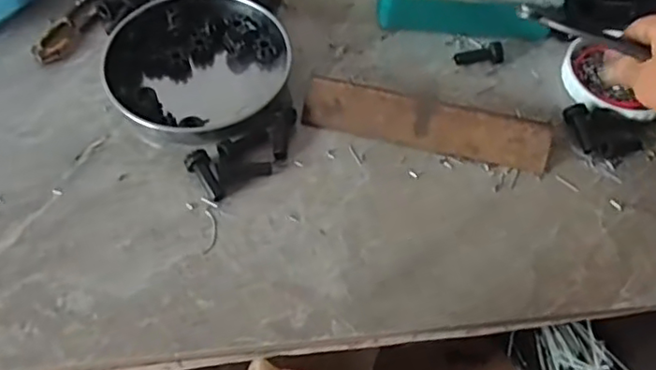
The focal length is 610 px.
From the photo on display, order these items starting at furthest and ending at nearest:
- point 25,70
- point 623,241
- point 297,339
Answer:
point 25,70 > point 623,241 > point 297,339

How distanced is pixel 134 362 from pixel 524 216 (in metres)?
0.27

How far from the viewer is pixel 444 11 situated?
1.678ft

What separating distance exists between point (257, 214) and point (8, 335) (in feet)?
0.55

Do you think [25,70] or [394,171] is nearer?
[394,171]

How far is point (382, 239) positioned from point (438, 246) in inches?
1.50

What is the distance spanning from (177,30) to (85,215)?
173 mm

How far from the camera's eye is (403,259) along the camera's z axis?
0.40 m

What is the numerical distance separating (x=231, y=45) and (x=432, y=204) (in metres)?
0.20

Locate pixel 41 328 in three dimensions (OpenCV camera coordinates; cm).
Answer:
(-17.5, 8.7, 36.9)

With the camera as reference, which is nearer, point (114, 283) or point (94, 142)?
point (114, 283)

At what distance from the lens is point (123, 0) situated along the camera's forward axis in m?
0.51

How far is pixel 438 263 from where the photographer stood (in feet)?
1.32

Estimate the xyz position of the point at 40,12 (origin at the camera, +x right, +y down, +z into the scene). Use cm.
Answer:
(-25.2, -15.1, 53.0)

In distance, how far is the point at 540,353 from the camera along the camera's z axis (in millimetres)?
1152

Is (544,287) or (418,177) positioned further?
(418,177)

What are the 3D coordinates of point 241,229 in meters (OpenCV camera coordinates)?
(-0.058, 0.030, 0.409)

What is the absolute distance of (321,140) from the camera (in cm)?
45.5

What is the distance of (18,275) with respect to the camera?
0.38 m

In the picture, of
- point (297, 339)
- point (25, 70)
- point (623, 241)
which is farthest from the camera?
point (25, 70)

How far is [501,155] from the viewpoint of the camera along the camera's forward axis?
0.45 m

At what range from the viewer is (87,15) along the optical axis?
51.5cm

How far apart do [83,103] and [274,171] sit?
0.535ft
